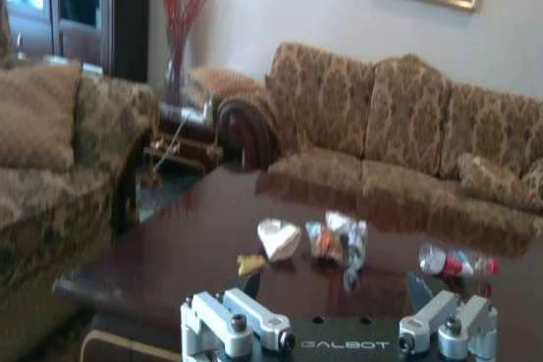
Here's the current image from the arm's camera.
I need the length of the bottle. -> About 0.209 m.
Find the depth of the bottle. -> It's roughly 0.803 m from the lens.
